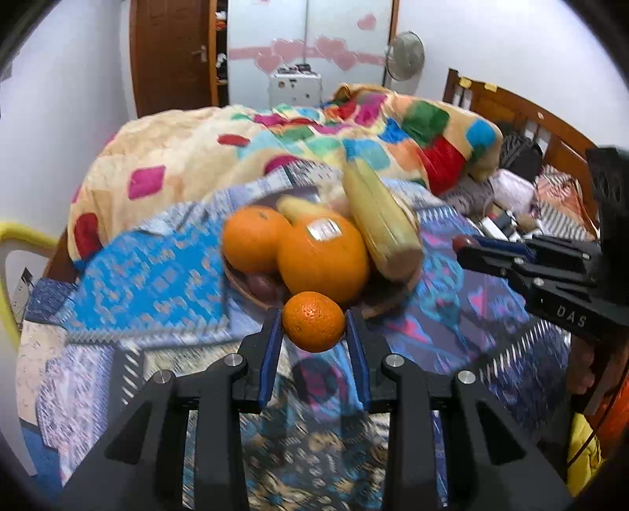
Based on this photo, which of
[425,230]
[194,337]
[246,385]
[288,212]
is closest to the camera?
[246,385]

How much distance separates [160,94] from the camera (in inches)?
65.08

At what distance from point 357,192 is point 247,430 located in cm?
18.9

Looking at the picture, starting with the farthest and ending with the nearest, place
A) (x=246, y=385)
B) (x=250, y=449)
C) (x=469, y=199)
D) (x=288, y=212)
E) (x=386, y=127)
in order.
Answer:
(x=386, y=127) > (x=469, y=199) > (x=288, y=212) > (x=250, y=449) > (x=246, y=385)

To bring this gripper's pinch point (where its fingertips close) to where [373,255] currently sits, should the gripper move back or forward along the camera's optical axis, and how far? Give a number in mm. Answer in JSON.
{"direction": "forward", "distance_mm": 27}

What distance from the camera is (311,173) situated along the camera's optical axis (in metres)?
0.41

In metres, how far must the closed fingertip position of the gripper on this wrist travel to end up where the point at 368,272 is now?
0.06

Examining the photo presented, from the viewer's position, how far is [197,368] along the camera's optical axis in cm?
14.7

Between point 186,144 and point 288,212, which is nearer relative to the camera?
point 288,212

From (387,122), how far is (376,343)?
794 mm

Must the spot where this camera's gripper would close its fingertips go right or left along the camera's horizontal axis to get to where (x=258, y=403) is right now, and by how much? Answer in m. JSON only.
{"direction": "left", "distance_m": 0.018}

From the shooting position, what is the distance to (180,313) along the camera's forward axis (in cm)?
18.1

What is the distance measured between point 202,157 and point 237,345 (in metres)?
0.43

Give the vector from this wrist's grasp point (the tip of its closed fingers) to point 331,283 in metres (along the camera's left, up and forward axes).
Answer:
(-0.011, 0.016, 0.021)

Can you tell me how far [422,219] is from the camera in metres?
0.29

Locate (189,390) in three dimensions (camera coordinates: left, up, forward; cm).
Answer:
(4.1, -4.5, 6.2)

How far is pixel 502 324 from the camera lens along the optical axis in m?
0.18

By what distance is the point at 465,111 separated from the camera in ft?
1.68

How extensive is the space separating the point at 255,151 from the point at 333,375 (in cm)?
41.4

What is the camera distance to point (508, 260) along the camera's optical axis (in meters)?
0.12

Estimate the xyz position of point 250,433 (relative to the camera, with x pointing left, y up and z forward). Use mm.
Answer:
(41, -115, 118)

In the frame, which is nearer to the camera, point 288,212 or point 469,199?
point 288,212

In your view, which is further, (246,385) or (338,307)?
(338,307)

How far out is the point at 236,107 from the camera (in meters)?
0.79

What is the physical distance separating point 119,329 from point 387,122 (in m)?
0.85

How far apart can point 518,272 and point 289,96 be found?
1696 millimetres

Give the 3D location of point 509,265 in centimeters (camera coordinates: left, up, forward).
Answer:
(-12.5, -0.8, 11.8)
